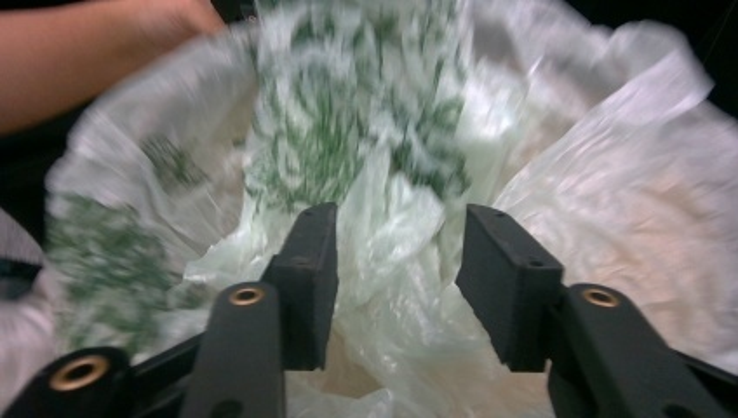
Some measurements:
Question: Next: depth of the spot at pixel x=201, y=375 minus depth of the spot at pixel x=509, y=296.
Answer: -2.5 cm

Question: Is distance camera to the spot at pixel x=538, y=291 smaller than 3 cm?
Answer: nope

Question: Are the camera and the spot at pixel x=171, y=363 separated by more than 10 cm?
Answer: nope

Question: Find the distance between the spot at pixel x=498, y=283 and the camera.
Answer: 8.0 cm

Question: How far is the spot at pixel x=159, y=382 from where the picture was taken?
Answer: 6.2 cm

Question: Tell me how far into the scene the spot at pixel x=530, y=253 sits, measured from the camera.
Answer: 7.6 cm

